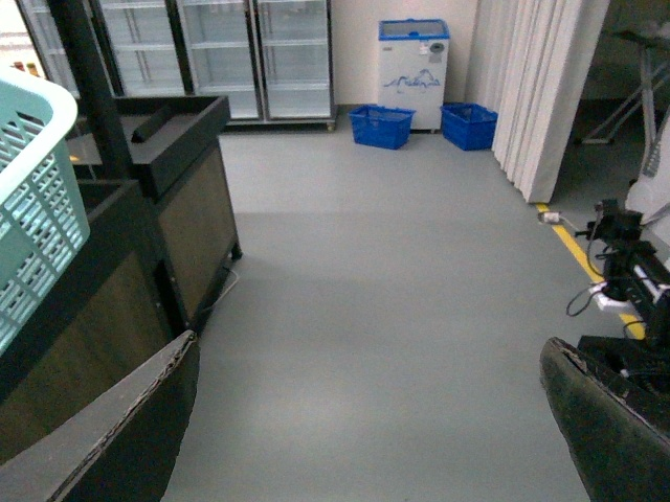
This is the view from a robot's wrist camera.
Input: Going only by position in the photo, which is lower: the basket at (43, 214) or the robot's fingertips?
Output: The robot's fingertips.
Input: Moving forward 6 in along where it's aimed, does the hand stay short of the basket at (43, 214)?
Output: Yes.
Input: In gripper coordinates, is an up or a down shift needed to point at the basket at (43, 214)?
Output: Down.
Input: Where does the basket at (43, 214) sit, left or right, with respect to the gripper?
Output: left
